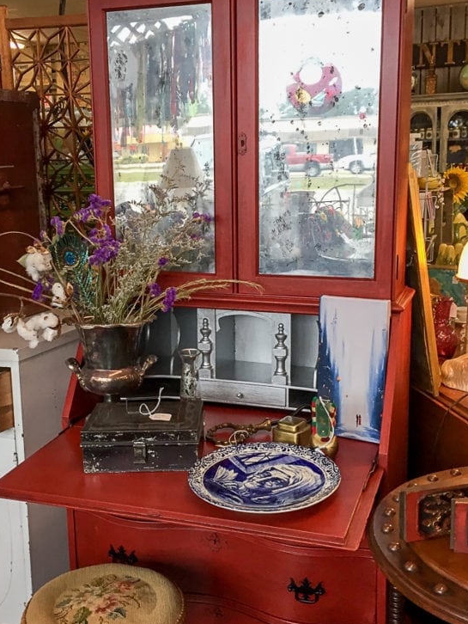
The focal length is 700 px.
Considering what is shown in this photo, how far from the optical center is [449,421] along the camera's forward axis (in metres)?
2.01

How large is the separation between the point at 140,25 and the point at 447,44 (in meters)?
4.75

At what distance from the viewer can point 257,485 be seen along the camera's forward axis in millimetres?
1495

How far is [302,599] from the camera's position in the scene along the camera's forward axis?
1709 mm

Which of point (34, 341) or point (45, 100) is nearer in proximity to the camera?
point (34, 341)

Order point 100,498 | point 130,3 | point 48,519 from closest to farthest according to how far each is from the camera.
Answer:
point 100,498, point 130,3, point 48,519

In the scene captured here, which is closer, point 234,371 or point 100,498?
point 100,498

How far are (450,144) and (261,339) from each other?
165 inches

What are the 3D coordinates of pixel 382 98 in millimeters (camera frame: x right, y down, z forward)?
(348, -500, 1635)

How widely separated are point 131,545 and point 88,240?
0.82 m

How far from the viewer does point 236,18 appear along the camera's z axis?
169 cm

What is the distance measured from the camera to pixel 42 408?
2.03 metres

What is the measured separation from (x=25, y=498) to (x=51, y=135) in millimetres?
1404

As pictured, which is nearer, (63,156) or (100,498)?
(100,498)

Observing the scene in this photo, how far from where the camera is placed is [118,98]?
184cm

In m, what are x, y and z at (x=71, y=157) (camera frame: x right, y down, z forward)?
(-0.56, -0.53, 2.39)

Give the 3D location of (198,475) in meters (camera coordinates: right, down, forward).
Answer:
(-0.08, 0.36, 1.54)

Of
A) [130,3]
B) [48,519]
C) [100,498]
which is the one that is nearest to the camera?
[100,498]

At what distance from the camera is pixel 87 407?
1944 millimetres

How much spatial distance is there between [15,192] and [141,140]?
2.06 ft

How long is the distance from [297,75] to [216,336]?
0.75 meters

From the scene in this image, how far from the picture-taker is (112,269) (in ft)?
5.81

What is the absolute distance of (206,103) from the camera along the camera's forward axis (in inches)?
69.7
